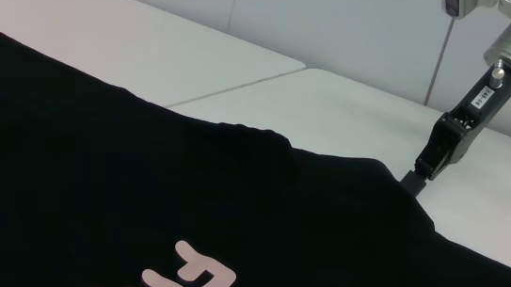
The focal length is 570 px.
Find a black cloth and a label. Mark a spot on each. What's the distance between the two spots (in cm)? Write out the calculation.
Black cloth: pixel (114, 178), depth ≈ 44.3 cm
Label: pixel (486, 93), depth ≈ 52.8 cm
Gap across the image ≈ 32.0 cm
Depth gap = 52.8 − 44.3 = 8.5 cm
Distance = √(gap across the image² + depth gap²) = √(32.0² + 8.5²) = 33.1 cm
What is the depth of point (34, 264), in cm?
33.3
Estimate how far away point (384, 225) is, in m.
0.466
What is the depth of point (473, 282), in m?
0.420
